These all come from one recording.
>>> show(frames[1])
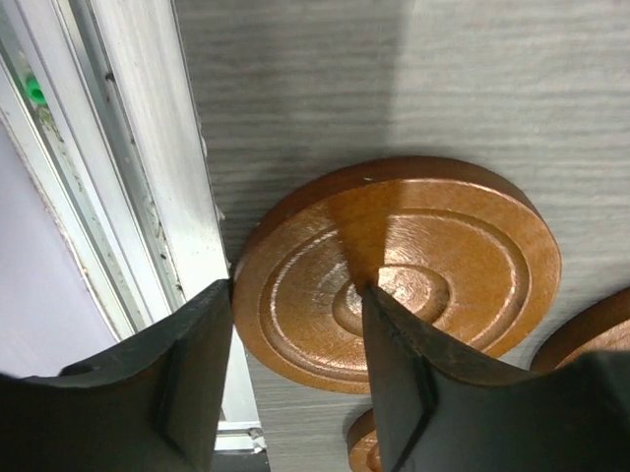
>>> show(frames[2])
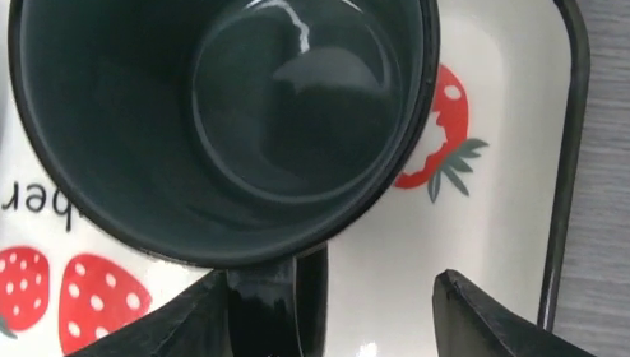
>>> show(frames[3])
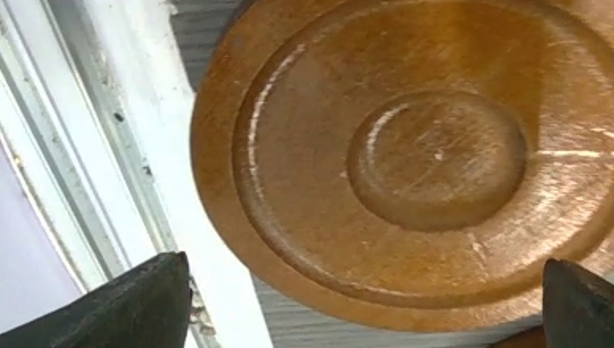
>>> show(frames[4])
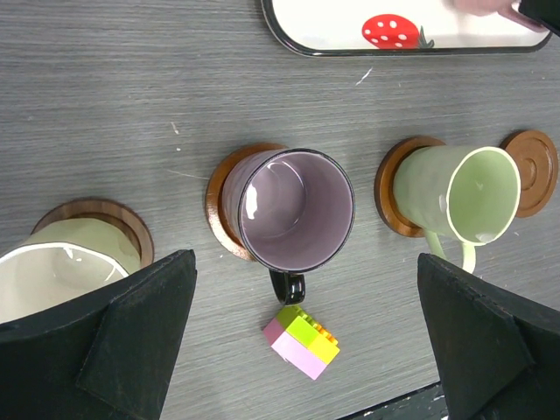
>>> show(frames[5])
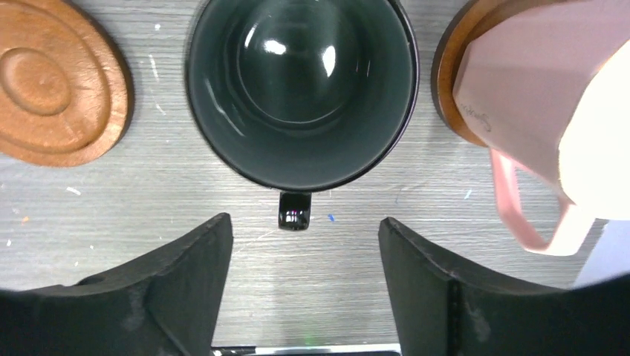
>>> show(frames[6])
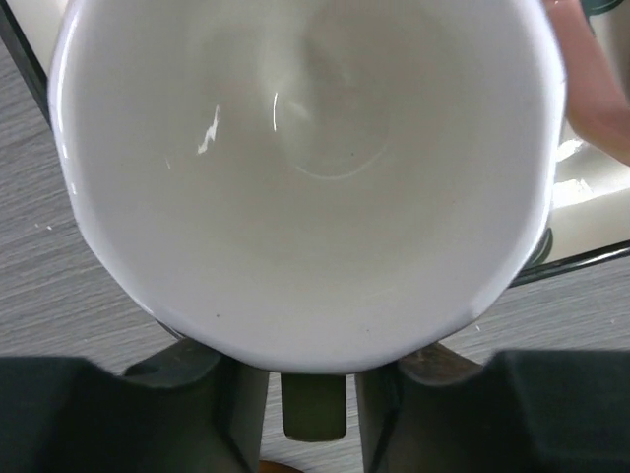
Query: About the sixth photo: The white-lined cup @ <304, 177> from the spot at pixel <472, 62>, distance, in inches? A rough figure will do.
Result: Roughly 2 in in a straight line.
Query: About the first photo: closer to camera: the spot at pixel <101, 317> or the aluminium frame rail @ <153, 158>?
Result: That's the aluminium frame rail @ <153, 158>.
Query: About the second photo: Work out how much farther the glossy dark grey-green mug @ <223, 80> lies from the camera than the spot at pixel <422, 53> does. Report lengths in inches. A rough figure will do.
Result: That's about 3 in.
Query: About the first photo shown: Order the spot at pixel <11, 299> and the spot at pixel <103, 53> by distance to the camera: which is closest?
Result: The spot at pixel <103, 53>, by the look of it.
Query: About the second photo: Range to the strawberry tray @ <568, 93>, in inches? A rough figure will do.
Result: I'd say 7 in.
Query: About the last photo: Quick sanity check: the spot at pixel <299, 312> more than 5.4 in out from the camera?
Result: no
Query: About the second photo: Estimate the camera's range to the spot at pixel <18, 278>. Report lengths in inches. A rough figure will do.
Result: Roughly 9 in from the viewpoint.
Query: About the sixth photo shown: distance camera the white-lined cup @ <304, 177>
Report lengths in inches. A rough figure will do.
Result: It's roughly 4 in from the lens.
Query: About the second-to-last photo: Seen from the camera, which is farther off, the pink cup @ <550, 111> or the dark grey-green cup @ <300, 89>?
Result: The dark grey-green cup, it's more distant.
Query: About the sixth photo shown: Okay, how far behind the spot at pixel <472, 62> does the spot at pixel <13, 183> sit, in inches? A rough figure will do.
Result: By about 5 in.
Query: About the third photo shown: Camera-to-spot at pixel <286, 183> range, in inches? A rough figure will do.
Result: The depth is 6 in.
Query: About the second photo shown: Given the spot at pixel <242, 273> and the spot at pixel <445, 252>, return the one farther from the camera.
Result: The spot at pixel <445, 252>, I'd say.
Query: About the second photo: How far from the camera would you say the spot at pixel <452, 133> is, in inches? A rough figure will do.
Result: Close to 8 in.
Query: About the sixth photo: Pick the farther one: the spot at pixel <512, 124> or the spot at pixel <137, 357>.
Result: the spot at pixel <137, 357>
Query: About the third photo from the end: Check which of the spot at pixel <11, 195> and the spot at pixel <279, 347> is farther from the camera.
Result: I think the spot at pixel <279, 347>.
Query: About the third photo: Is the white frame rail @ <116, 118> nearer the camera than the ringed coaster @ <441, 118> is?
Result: no
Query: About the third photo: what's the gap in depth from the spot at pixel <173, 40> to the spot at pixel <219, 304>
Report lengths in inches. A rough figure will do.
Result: Something like 3 in.
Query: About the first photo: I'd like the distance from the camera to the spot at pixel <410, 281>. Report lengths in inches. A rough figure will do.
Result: Around 6 in.
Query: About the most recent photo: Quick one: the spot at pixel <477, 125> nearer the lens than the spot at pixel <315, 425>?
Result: yes
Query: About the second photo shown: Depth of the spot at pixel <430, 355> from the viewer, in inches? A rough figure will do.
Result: 8 in, roughly.
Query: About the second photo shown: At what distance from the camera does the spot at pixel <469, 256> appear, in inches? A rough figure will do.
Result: Around 7 in.
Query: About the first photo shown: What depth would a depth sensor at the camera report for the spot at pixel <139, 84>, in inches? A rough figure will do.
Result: Maybe 4 in.
